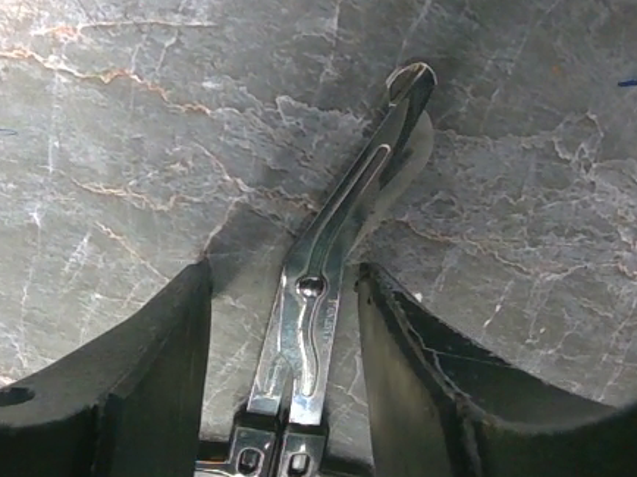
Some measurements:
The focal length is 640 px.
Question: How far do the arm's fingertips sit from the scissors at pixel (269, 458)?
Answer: 58 mm.

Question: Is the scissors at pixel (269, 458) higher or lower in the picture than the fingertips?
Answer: Lower.

